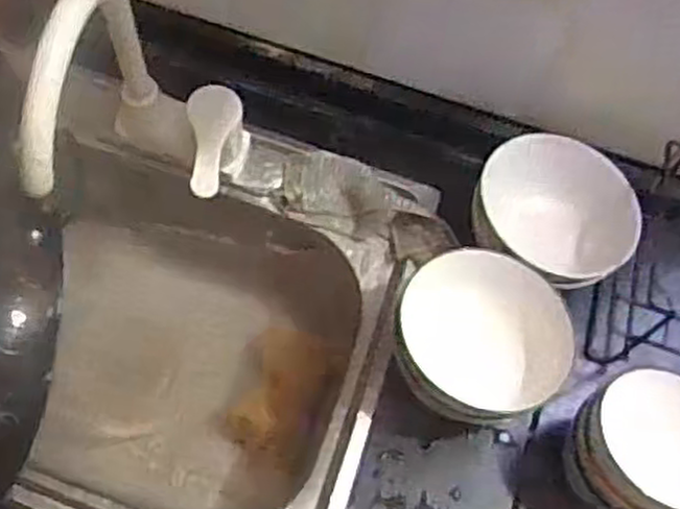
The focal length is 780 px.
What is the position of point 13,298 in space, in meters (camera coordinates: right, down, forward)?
(-0.286, 0.039, 0.642)

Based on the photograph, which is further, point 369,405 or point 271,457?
point 271,457

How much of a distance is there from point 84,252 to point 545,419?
0.492 meters

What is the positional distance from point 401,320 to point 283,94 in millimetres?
292

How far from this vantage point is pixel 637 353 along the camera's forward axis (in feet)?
2.409

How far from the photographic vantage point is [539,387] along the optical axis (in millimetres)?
665

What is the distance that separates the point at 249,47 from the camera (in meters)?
0.774

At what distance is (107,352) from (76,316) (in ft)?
0.170

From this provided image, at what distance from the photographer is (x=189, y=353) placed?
0.846m

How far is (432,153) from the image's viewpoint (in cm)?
76.3

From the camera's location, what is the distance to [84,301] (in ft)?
2.719

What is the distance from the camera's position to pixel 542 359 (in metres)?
0.666

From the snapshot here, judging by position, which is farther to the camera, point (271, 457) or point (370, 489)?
point (271, 457)

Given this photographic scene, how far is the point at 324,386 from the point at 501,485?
20.9 cm

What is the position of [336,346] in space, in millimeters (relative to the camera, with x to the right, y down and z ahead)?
(-8, 95, 806)

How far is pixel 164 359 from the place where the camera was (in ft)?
2.780

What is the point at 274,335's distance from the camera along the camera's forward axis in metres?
0.804

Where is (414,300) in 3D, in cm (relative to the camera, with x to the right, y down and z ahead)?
(5.5, 3.7, 63.4)

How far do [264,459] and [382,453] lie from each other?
173 millimetres

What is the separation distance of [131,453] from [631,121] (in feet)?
1.969
